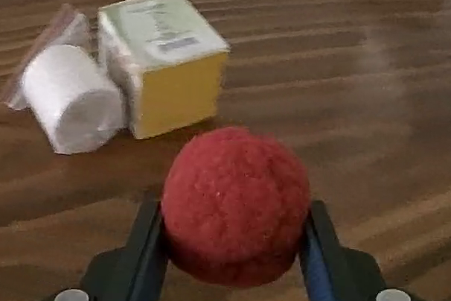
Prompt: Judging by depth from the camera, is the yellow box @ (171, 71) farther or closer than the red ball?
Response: farther

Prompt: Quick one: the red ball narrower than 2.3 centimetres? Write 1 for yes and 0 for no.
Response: 0

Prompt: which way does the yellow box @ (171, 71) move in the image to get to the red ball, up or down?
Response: down

